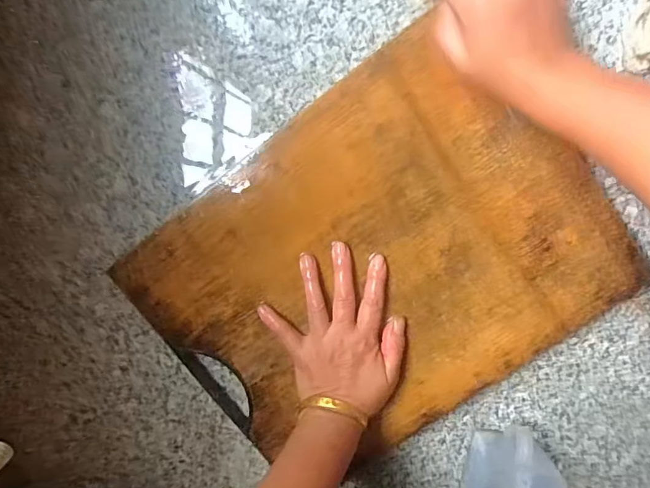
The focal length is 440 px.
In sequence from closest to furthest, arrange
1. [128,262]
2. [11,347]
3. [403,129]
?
[403,129] → [128,262] → [11,347]

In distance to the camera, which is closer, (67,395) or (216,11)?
(216,11)

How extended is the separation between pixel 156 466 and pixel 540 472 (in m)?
0.385

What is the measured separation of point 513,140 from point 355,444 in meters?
0.291

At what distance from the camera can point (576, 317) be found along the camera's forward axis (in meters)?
0.385

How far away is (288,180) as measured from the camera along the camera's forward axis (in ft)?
1.333

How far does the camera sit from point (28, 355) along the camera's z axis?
463mm

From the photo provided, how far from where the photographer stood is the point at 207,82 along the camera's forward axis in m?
0.416

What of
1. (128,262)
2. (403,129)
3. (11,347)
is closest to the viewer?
(403,129)

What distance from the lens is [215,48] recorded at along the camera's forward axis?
41.2 centimetres

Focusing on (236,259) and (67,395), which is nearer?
(236,259)

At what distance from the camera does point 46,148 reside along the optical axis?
0.440 metres

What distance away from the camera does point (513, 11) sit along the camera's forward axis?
1.015 ft

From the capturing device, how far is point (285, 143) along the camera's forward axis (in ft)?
1.327

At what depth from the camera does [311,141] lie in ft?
1.311

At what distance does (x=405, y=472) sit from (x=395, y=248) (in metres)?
0.235

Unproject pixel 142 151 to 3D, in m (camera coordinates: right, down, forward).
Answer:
(-0.165, -0.083, 0.432)

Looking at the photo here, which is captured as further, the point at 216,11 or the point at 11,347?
the point at 11,347

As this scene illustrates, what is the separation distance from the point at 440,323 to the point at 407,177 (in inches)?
5.31

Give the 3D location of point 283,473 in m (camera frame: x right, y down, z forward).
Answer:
(-0.029, 0.165, 0.312)

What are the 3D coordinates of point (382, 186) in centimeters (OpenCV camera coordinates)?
(5.3, -4.9, 39.1)

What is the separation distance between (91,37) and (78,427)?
0.371m

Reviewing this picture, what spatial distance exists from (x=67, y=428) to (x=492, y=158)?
0.491 metres
